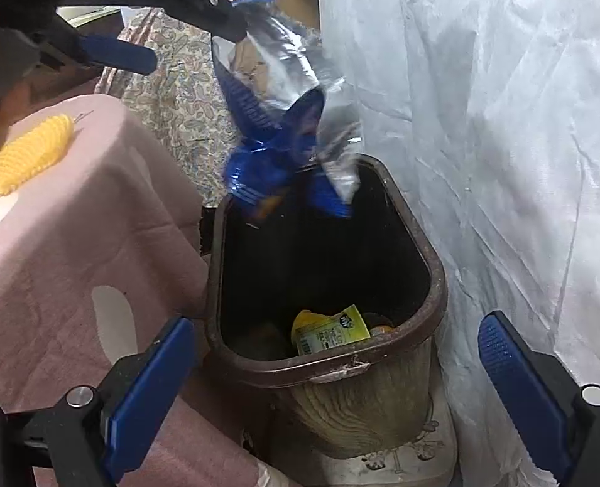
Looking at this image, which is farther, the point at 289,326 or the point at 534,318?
the point at 289,326

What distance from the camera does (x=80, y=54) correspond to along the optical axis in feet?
0.591

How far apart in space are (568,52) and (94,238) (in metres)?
0.317

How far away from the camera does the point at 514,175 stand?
0.787ft

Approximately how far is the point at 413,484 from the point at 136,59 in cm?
56.4

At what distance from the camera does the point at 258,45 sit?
0.186 m

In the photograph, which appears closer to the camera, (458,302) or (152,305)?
(152,305)

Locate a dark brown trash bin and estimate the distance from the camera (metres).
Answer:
[431, 281], 0.303 metres

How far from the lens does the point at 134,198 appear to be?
0.920 ft

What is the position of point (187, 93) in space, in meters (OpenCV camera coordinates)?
(-0.252, -0.321, 0.776)

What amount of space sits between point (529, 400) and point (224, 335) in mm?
286

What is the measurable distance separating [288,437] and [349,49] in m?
0.580

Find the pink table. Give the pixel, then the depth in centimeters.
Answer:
(41, 281), 16.9 centimeters

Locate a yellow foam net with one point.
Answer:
[27,150]

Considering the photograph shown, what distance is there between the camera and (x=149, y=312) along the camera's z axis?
284 millimetres

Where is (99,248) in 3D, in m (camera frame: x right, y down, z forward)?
(-0.129, 0.006, 0.225)

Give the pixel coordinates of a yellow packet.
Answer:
[329,332]

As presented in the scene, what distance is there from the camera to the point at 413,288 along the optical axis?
0.388 meters

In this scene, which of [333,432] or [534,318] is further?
[333,432]

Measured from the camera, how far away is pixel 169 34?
2.282 feet

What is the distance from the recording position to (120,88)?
2.380 feet
